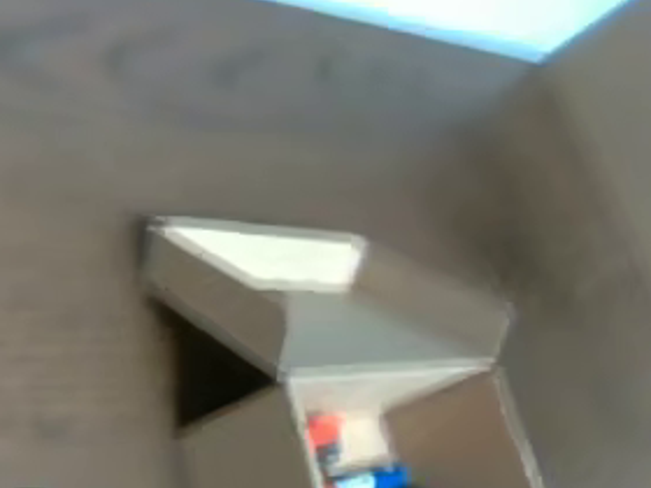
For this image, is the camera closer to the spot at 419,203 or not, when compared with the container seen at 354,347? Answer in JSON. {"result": false}
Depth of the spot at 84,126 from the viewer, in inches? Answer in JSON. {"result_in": 19.4}
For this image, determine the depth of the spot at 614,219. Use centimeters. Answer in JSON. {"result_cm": 113.0}
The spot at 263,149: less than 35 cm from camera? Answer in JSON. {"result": false}
